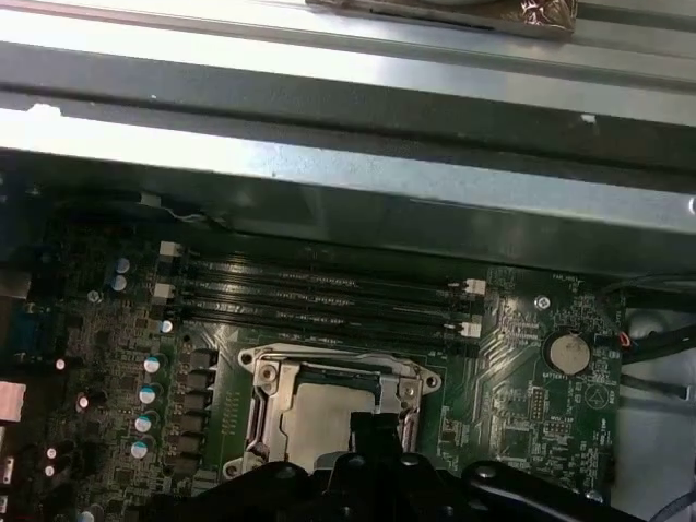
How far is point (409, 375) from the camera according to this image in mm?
216

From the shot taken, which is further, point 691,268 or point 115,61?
point 691,268

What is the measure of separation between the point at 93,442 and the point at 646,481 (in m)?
0.29

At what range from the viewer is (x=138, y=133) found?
7.5cm

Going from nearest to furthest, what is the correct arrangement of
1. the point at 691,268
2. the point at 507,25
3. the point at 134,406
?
the point at 691,268
the point at 134,406
the point at 507,25

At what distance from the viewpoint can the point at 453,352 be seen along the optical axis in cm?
21.3

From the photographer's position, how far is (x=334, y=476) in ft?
0.34

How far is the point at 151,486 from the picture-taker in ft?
0.70

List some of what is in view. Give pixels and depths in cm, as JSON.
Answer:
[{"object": "cover", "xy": [278, 396], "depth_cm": 21.0}, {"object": "round coin battery", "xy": [567, 351], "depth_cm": 21.4}, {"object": "cpu", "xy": [321, 418], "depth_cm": 20.8}]

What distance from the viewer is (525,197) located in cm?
7.5

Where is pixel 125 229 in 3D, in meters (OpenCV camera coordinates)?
(-0.115, -0.016, 0.223)

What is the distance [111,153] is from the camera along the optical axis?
7.5 centimetres

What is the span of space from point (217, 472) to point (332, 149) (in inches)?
7.72

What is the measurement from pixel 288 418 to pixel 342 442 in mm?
29

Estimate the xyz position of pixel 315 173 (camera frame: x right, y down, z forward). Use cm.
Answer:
(-0.6, -1.5, 7.5)

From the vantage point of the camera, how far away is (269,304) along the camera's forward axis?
21.9 centimetres

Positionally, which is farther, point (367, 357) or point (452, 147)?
point (367, 357)

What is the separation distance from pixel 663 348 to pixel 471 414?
0.361 ft
